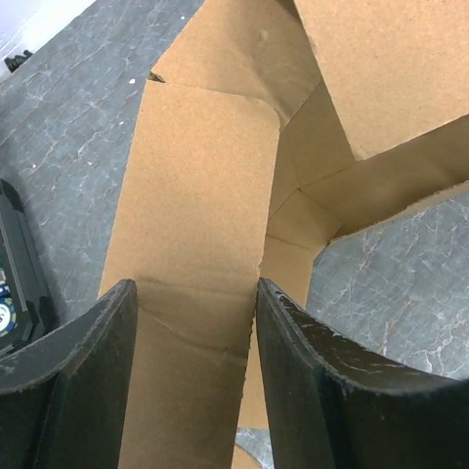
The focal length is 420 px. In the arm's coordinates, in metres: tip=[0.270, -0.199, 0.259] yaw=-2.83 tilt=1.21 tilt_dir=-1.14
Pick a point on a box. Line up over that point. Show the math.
Box: at (259, 158)
Going straight down, the gripper lands at: (195, 288)
Offset right in the picture ≈ 0.025 m
Offset up in the picture ≈ 0.046 m
Picture right, in the arm's axes = (cos(yaw), sin(yaw)) = (cos(-2.83), sin(-2.83)) = (-0.952, -0.307)
Picture up, in the arm's axes = (-sin(yaw), cos(yaw)) = (0.307, -0.952)
Move = offset right × picture right + offset up × picture up = 0.025 × (-0.952, -0.307) + 0.046 × (0.307, -0.952) = (-0.010, -0.051) m
Target = tip + move = (0.270, -0.199) + (-0.010, -0.051) = (0.260, -0.250) m
Length of the move = √((-0.010)² + (-0.051)²) = 0.052 m
Lined up before moving (within 0.02 m)? 0.052 ≥ 0.02, so no
